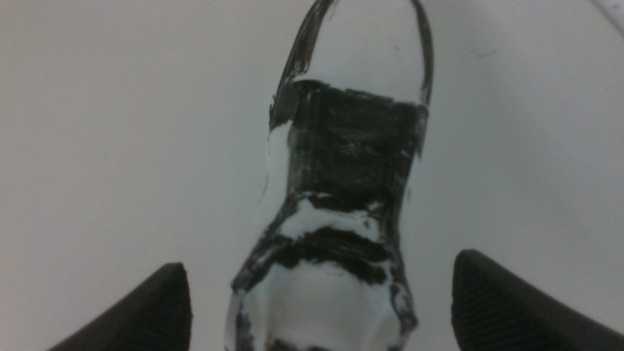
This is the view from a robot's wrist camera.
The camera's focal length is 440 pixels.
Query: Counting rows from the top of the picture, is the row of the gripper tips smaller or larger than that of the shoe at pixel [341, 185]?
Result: larger
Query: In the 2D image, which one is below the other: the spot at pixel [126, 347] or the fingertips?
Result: the spot at pixel [126, 347]
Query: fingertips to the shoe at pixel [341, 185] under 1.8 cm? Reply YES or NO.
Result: NO
